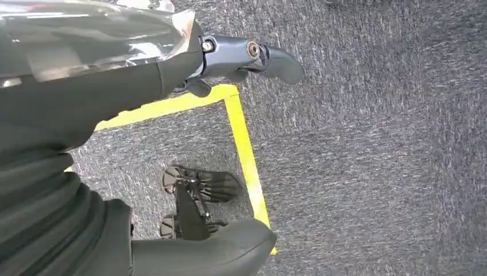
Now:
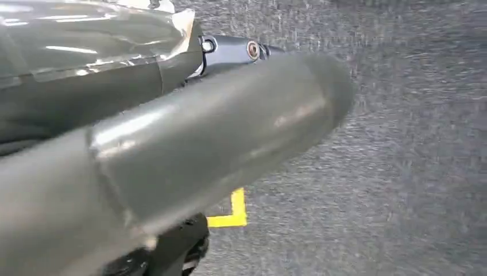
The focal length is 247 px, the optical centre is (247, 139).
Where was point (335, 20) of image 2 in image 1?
[336, 26]
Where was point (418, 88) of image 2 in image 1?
[443, 81]
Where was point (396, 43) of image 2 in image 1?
[408, 38]
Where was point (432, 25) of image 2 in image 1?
[445, 11]
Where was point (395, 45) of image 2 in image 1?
[407, 39]
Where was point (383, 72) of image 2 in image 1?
[399, 71]
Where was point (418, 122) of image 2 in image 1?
[450, 118]
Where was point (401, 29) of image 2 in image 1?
[411, 22]
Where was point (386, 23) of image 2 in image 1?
[392, 19]
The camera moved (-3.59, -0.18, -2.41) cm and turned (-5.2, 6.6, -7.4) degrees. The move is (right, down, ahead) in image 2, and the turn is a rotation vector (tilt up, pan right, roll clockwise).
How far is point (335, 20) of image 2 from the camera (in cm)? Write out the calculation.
In image 1: (336, 26)
Lens distortion: small
Without the rotation = (336, 26) rotated by (5.2, -6.6, 7.4) degrees = (323, 14)
Shift in x = 323 − 335 = -12 px
Pixels from centre = 323 − 247 = 76 px
Depth = (focal length × move right − pixels from centre × move ahead) ÷ shift = (247 × (-3.59) − 76 × (-2.41)) ÷ (-12) = (-886.73 − (-183.16)) ÷ (-12) = -703.57 ÷ (-12) = 58.6 cm
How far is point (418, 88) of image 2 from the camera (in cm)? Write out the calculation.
In image 1: (443, 81)
Lens distortion: small
Without the rotation = (443, 81) rotated by (5.2, -6.6, 7.4) degrees = (410, 85)
Shift in x = 410 − 418 = -8 px, too small to triangulate
Depth ≈ 63.3 cm
